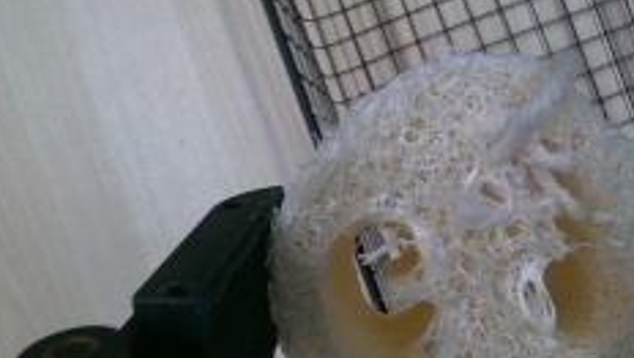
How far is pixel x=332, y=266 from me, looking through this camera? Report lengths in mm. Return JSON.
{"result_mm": 76}
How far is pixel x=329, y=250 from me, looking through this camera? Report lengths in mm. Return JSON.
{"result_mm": 75}
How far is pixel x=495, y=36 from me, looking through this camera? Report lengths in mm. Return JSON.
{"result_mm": 251}
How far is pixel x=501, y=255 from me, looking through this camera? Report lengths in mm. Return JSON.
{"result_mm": 70}
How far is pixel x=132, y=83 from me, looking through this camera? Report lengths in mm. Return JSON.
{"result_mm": 282}
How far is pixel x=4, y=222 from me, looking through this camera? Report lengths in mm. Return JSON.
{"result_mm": 292}
